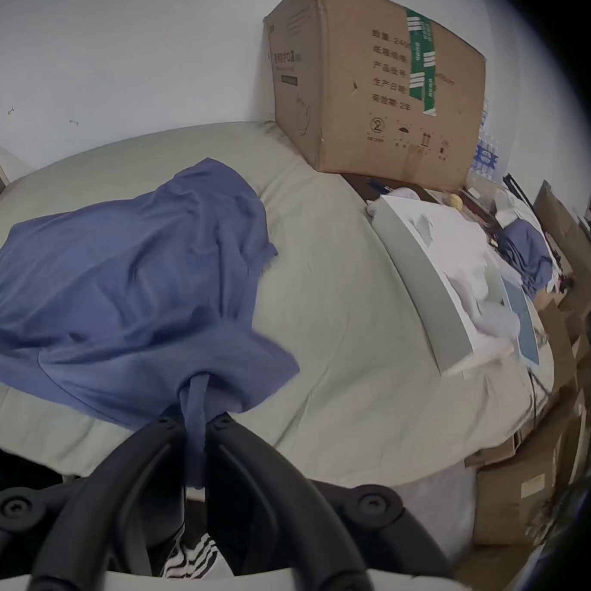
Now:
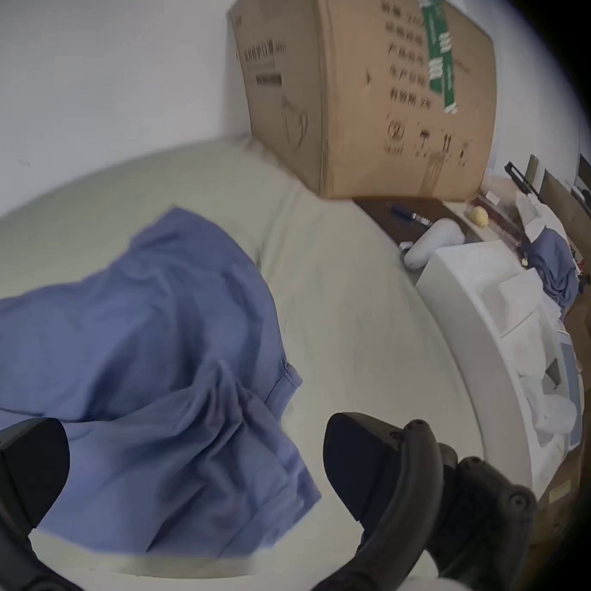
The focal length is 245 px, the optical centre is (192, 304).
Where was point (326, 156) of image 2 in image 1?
[320, 138]
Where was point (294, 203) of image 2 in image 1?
[294, 169]
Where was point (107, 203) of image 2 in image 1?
[150, 158]
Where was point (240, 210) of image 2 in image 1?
[253, 169]
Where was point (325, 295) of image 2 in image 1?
[300, 217]
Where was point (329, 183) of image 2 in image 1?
[321, 159]
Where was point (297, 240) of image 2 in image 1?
[288, 189]
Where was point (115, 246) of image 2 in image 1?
[159, 183]
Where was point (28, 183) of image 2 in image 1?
[73, 139]
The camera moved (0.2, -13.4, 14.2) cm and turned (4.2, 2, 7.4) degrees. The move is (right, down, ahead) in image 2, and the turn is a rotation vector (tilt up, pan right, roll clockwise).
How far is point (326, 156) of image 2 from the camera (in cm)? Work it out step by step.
Match in image 1: (320, 138)
Lens distortion: too large to triangulate
Estimated depth: about 33.1 cm
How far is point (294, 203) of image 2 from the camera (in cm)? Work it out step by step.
Match in image 1: (294, 169)
Lens distortion: too large to triangulate
Estimated depth: about 38.8 cm
